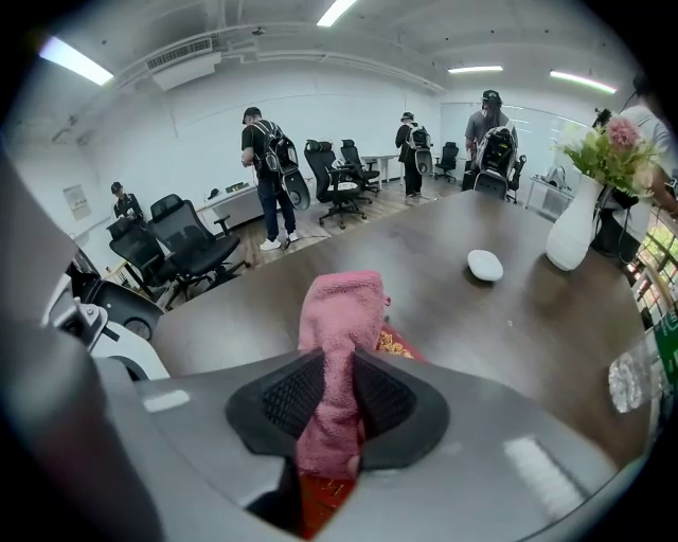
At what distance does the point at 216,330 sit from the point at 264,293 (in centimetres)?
9.7

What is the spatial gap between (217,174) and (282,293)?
311.4 cm

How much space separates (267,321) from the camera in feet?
0.69

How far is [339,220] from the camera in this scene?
2234 millimetres

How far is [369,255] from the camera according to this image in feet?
0.96

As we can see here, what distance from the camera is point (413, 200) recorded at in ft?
8.59

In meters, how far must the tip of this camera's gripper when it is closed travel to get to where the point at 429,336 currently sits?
0.13

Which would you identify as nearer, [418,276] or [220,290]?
[418,276]

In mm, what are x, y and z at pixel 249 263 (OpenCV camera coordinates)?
(-1051, -102, 1715)

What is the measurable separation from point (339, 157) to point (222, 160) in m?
2.11

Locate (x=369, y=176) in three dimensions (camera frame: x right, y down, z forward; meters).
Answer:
(0.559, -1.812, 2.729)

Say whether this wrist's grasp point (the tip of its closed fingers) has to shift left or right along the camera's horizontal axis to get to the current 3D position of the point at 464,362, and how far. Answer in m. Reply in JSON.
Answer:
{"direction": "right", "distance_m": 0.140}

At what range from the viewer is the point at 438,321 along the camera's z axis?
17.4cm

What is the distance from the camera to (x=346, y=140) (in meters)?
2.56

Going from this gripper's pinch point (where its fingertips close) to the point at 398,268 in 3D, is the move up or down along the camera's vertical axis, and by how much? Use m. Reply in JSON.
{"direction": "up", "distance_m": 0.059}

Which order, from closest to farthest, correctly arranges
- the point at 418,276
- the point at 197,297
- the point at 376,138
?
the point at 418,276 < the point at 197,297 < the point at 376,138

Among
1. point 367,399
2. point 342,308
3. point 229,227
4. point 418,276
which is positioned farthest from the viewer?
point 229,227

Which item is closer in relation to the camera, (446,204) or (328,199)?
(446,204)

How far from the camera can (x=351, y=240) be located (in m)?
0.34

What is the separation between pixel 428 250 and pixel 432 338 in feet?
0.59

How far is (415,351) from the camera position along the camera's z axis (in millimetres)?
108

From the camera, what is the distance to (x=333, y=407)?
0.310 feet

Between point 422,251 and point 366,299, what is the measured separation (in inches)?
8.52

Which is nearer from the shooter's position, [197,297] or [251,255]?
[197,297]

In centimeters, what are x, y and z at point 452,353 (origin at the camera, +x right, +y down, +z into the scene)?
(12.3, 8.9, 14.1)

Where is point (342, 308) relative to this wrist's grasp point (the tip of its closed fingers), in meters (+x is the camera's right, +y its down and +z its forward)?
(0.009, -0.025, 0.014)

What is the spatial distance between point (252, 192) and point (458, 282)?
313.9cm
